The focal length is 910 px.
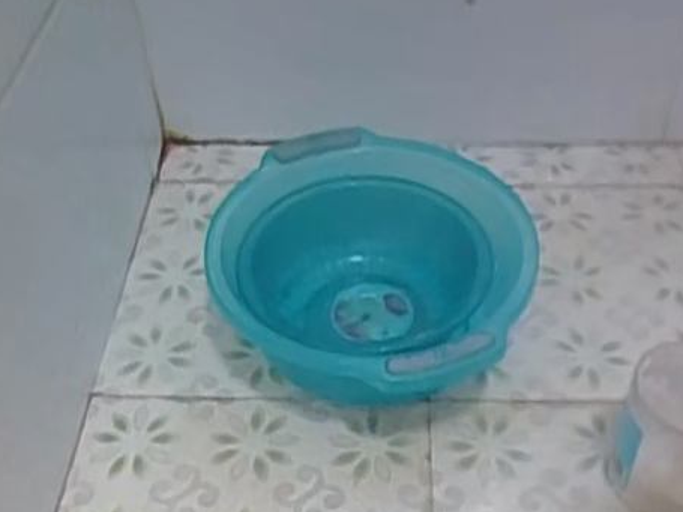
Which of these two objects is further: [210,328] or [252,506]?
[210,328]

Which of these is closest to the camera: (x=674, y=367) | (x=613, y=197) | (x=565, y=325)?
(x=674, y=367)

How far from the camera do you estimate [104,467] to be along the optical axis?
0.800 metres

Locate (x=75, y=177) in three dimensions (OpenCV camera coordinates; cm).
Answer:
(-29.2, -8.6, 101.7)

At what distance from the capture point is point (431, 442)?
31.59 inches

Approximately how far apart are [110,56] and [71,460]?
47.4cm

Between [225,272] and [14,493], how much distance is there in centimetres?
25.0

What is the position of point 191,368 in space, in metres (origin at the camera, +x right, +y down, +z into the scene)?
(-0.143, 0.107, 0.876)

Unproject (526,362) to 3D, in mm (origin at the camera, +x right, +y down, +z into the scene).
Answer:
(175, 101, 864)

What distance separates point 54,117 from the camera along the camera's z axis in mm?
1055

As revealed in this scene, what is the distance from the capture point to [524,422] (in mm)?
805

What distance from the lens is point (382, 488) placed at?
766 millimetres

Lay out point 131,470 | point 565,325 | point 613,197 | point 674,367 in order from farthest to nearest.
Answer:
point 613,197
point 565,325
point 131,470
point 674,367

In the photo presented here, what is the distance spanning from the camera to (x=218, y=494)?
768 millimetres

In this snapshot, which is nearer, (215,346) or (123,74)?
(215,346)

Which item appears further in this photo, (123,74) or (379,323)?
(123,74)

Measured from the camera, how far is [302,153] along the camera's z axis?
95.4cm

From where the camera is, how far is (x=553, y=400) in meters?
0.820

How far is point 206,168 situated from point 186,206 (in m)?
0.087

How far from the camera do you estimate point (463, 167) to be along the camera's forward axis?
3.047 ft

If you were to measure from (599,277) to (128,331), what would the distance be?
48.4cm

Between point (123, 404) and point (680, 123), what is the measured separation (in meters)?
0.700

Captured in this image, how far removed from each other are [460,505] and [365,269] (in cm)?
28.5
